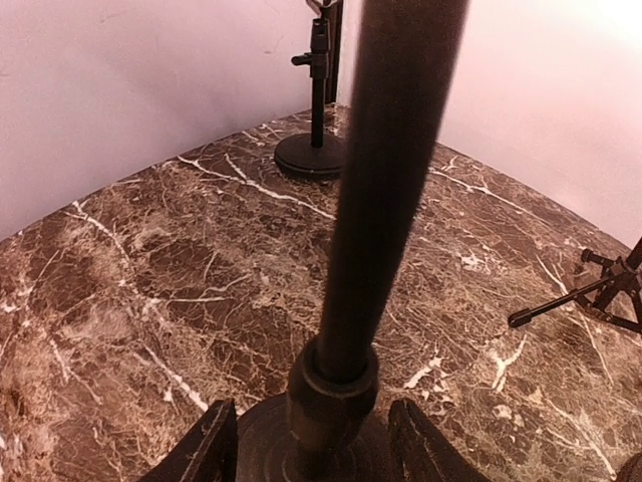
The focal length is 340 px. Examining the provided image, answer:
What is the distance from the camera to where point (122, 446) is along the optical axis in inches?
6.83

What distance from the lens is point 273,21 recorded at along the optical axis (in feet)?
1.670

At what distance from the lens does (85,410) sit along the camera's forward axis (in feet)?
0.613

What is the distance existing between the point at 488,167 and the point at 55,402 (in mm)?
604

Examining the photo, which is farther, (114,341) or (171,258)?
(171,258)

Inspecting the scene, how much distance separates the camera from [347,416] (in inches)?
2.92

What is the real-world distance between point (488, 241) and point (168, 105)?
46.9 centimetres

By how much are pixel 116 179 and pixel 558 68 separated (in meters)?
0.667

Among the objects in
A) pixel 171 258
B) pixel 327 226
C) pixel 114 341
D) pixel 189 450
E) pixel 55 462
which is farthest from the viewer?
pixel 327 226

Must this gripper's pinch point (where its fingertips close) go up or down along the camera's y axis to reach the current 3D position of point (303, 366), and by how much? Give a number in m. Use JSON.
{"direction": "up", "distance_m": 0.024}

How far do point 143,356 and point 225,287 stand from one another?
91 mm

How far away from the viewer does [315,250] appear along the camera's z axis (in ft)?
1.070

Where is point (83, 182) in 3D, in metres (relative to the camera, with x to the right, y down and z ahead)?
(-0.322, -0.084, 0.408)

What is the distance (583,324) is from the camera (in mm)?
261

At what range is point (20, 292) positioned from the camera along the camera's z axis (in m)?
0.255

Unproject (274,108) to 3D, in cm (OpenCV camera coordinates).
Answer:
(-7.0, -25.1, 61.5)

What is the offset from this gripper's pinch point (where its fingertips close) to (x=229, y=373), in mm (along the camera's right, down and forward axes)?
(-58, 40, 132)

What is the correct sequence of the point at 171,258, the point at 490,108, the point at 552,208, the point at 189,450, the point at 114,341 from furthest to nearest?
the point at 490,108
the point at 552,208
the point at 171,258
the point at 114,341
the point at 189,450

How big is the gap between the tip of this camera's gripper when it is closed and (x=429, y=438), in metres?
0.038

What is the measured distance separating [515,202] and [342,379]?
44.8cm

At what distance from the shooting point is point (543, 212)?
403 millimetres

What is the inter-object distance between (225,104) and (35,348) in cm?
45.7

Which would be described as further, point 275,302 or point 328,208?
point 328,208

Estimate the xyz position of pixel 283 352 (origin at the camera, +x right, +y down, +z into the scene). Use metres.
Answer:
(-0.021, 0.081, 0.241)

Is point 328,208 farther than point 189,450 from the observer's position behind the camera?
Yes

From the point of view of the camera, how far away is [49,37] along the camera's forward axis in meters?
0.278

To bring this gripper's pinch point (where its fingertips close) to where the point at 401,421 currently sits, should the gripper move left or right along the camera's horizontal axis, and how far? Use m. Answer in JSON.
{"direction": "right", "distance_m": 0.024}
